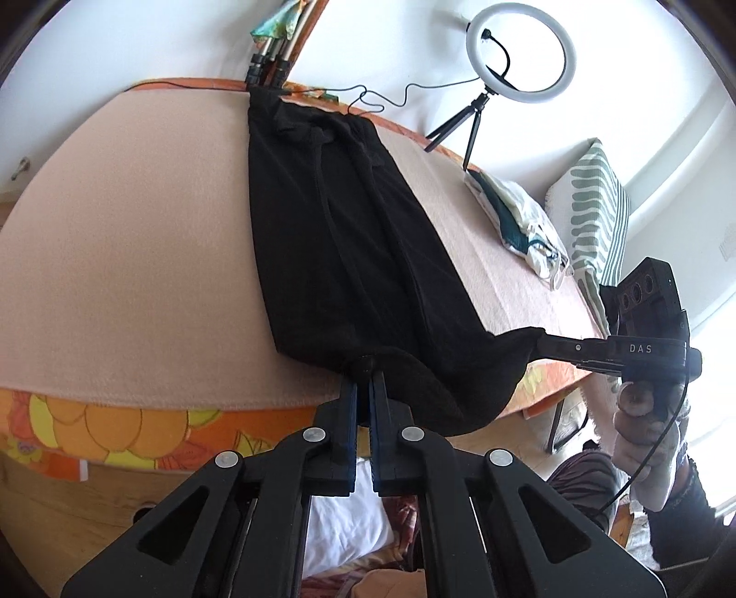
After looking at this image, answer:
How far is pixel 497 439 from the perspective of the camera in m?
0.69

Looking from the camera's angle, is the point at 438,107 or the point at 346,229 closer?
the point at 346,229

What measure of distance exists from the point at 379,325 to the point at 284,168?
0.20m

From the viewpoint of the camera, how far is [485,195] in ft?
1.56

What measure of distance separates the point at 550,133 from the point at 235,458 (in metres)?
1.03

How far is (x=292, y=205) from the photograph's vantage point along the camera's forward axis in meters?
0.24

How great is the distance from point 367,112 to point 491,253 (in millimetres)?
391

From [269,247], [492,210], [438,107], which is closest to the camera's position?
[269,247]

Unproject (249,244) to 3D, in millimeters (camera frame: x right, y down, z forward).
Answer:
(-93, -49, 213)

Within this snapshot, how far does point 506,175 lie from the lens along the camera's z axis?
2.577 feet

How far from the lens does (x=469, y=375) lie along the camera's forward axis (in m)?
0.18

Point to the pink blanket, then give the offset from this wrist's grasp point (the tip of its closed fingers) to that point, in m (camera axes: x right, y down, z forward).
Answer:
(129, 258), offset (-0.176, -0.069, 0.024)

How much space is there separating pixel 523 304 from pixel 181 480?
44.6 centimetres

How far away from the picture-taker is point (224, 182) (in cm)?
23.5

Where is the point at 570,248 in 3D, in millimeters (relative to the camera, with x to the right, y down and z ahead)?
(715, -193, 760)

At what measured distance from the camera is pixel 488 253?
400mm

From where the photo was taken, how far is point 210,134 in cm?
26.6

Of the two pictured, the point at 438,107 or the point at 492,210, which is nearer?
the point at 492,210
